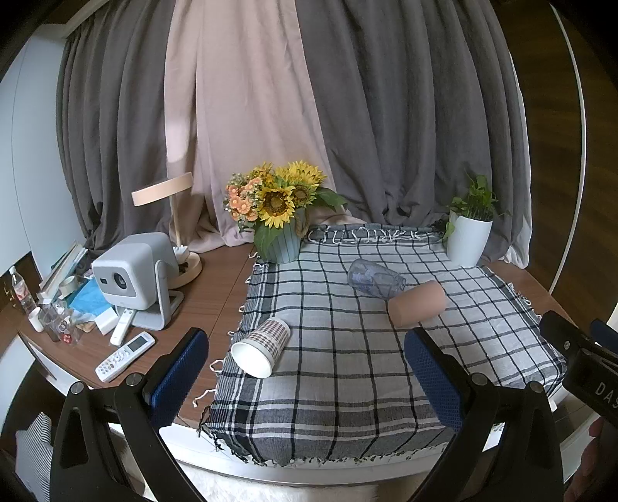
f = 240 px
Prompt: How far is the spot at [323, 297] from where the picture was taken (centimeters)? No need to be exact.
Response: Approximately 53cm.

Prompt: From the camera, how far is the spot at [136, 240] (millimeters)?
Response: About 440mm.

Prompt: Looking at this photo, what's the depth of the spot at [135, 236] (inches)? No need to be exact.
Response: It's 18in away.

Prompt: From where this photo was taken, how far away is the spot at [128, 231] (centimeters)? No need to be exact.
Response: The spot at [128, 231] sits about 68cm away.

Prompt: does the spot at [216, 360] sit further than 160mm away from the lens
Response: yes

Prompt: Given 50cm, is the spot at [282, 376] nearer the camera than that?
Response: yes

